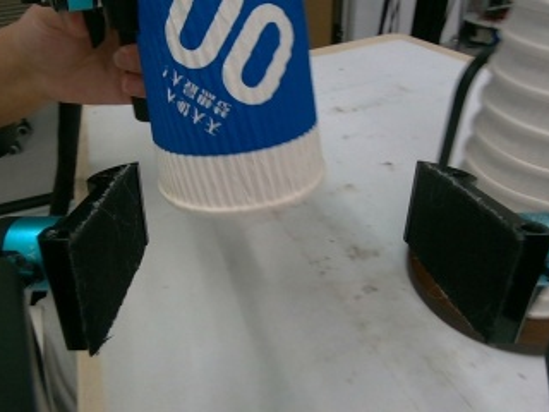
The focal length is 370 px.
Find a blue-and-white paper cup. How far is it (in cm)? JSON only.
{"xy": [225, 59], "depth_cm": 11.6}
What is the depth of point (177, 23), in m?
0.11
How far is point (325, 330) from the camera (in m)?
0.21
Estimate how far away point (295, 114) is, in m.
0.13
